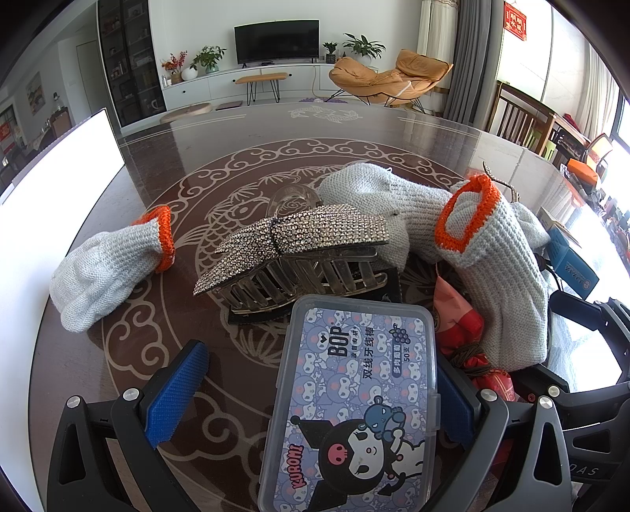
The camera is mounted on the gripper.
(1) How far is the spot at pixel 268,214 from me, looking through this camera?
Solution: 17.6 centimetres
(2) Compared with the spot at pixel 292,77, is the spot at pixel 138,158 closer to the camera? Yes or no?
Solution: Yes
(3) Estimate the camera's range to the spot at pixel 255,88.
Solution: 196.3 centimetres
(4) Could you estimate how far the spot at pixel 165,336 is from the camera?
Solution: 12.0 centimetres
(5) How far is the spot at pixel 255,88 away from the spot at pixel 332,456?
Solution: 282.2 centimetres
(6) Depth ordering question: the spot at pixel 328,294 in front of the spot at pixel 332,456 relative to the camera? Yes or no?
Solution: No
